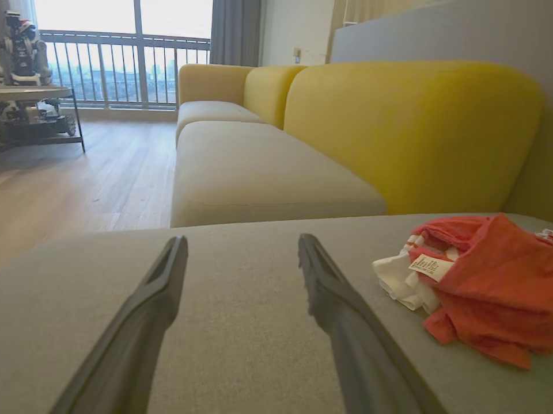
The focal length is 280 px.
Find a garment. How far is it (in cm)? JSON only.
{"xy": [494, 287], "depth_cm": 25.0}
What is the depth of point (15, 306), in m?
0.30
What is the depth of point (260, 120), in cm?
179.5
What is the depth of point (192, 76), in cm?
265.2
